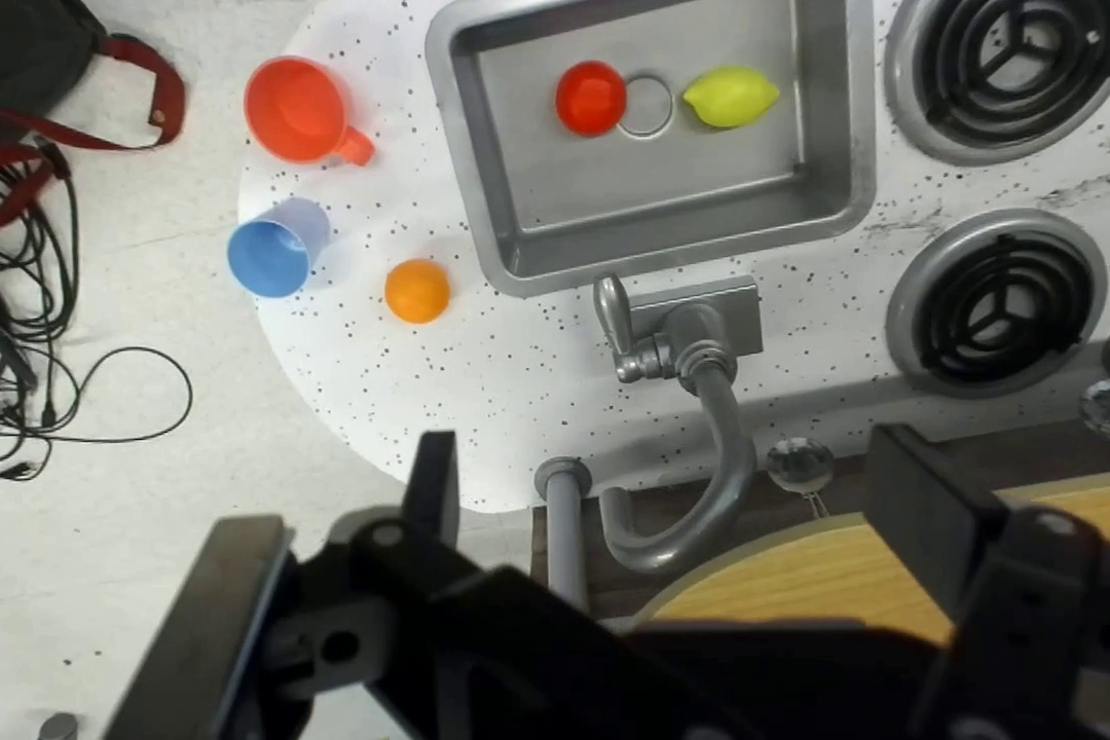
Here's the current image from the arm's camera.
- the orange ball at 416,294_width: 0.04 meters
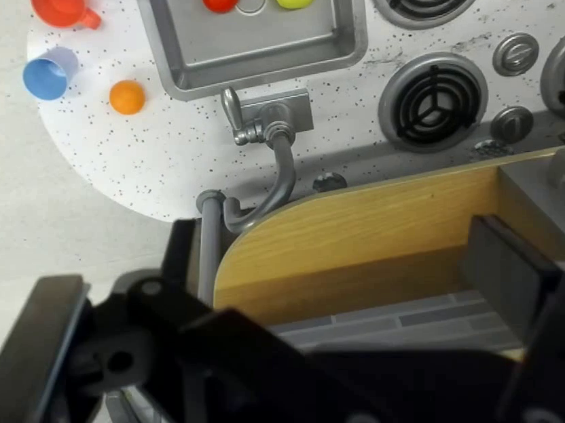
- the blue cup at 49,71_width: 0.06 meters
